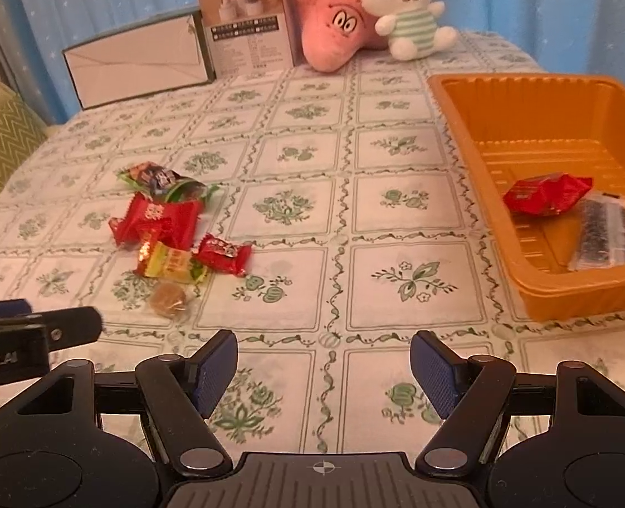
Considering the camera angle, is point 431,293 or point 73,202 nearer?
point 431,293

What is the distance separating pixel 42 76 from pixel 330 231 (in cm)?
145.3

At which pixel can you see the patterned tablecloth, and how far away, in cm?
(380, 277), 27.1 cm

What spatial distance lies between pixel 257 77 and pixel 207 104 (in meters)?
0.104

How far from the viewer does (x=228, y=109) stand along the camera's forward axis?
1.688ft

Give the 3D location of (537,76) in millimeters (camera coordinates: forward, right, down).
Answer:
(335, 217, -171)

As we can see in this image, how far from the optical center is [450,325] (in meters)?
0.234

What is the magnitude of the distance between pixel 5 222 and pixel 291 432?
1.470ft

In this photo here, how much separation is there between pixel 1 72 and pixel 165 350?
5.302 feet

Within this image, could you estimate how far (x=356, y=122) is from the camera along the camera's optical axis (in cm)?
43.1

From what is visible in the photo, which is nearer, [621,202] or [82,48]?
[621,202]

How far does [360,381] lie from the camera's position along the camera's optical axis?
0.716 ft

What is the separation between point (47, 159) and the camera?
520 mm

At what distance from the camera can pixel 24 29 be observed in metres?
1.045

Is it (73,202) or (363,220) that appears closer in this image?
(363,220)

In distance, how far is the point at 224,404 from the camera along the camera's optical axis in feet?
0.721

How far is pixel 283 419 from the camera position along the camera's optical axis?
209 millimetres

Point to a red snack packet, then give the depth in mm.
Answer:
[545,194], 257 mm

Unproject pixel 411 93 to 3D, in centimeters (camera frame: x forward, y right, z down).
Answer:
(46.6, 11.9, -19.2)
